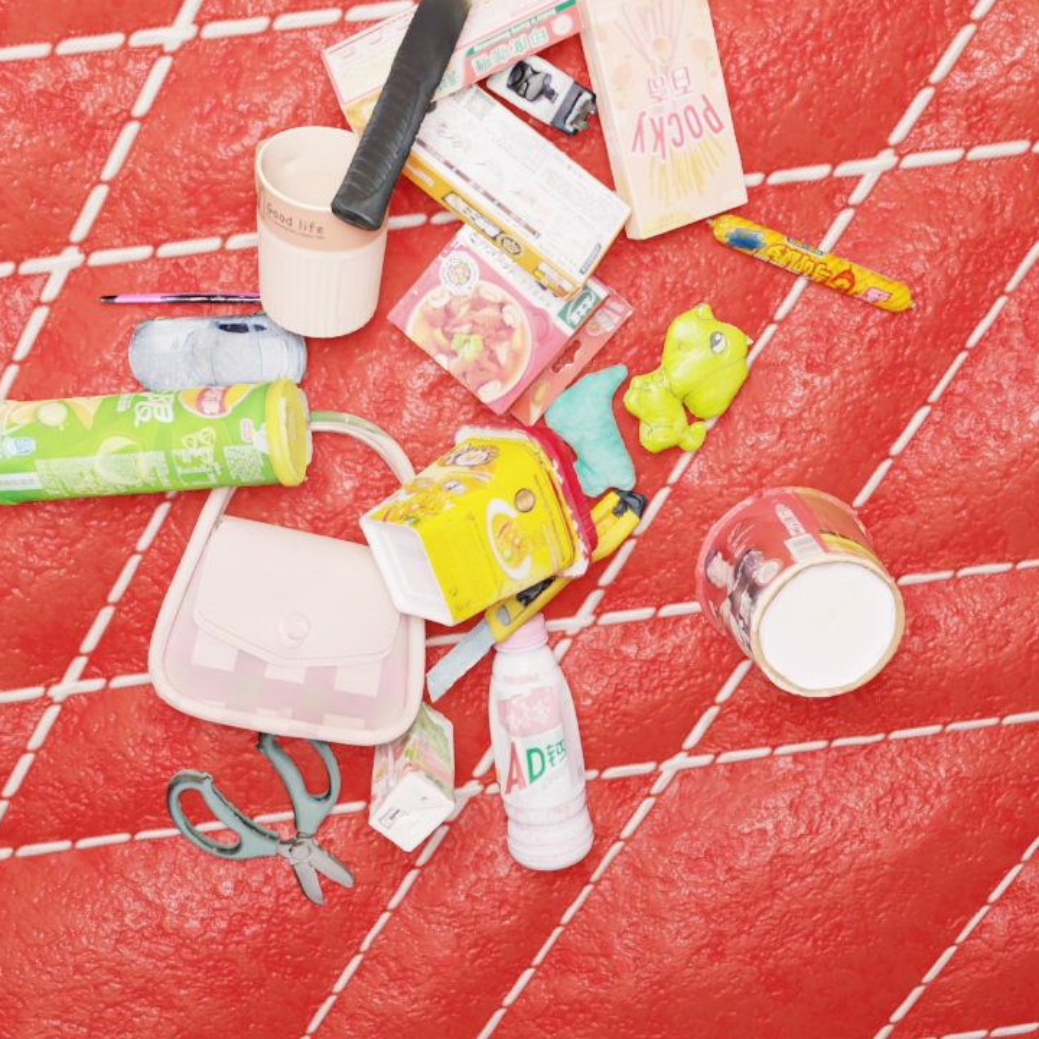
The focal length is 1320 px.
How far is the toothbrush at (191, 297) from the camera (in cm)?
90.3
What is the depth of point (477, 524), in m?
0.84
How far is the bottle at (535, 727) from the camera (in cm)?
100.5
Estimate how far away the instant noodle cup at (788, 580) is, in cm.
95.6
